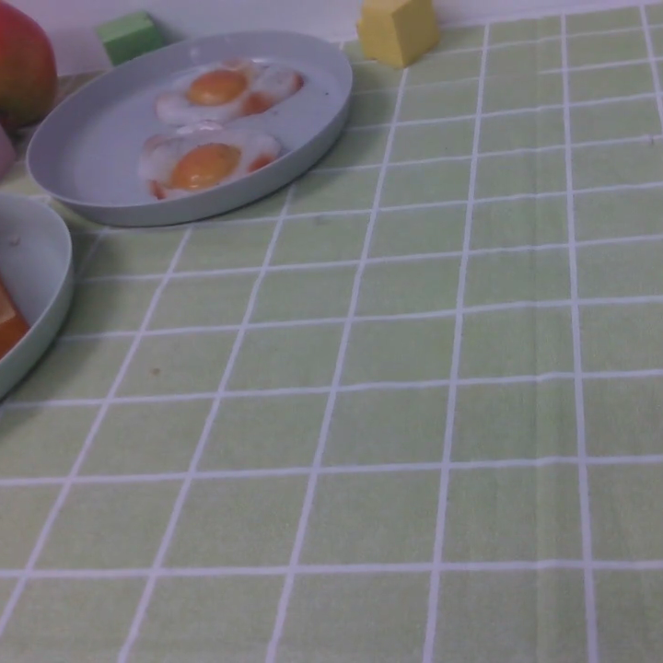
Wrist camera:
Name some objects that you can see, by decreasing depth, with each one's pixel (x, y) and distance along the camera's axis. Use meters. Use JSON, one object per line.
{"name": "green block", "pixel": [125, 38], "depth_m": 0.530}
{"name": "fried egg", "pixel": [228, 90], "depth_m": 0.506}
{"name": "gray plate", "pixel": [85, 154], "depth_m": 0.489}
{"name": "fried egg", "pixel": [187, 160], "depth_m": 0.453}

